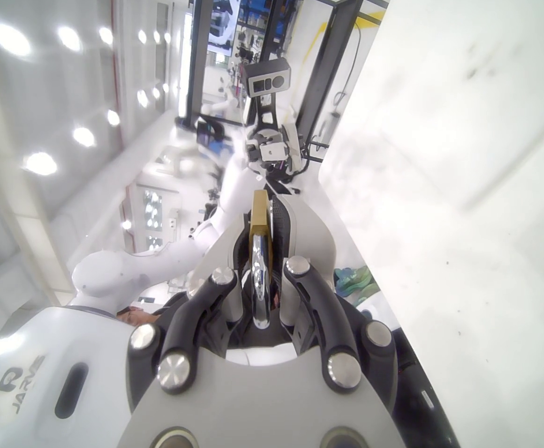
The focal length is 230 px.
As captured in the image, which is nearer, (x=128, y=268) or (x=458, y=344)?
(x=458, y=344)

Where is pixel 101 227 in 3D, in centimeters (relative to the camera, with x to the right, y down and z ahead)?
(-290.1, 6.5, 370.5)

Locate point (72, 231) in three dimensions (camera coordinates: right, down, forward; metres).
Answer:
(-2.957, 0.111, 3.194)

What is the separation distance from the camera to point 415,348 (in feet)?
0.848

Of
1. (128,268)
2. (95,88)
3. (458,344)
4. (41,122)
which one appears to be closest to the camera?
(458,344)

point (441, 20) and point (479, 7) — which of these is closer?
point (479, 7)

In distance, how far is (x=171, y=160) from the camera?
16.061 feet

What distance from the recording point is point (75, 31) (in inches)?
96.69

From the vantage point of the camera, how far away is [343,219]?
1.515 feet

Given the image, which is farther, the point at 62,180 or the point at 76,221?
the point at 76,221

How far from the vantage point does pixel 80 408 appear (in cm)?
27.2

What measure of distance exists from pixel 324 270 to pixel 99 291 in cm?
49.7

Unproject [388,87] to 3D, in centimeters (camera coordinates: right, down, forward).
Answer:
(19.6, -22.9, 37.0)

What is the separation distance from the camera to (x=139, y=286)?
487mm

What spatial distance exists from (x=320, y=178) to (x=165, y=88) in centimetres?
551.3

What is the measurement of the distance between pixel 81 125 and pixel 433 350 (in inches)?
170.81

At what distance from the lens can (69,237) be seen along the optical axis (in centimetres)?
315.0

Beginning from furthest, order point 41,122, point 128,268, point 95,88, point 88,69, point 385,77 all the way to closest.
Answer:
point 95,88 > point 88,69 > point 41,122 > point 128,268 > point 385,77

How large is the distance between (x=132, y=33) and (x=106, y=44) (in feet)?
1.991

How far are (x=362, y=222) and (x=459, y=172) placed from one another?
173 mm

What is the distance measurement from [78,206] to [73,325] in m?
3.889

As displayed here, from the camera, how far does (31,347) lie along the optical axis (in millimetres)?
292

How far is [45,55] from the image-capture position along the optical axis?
2.178 meters
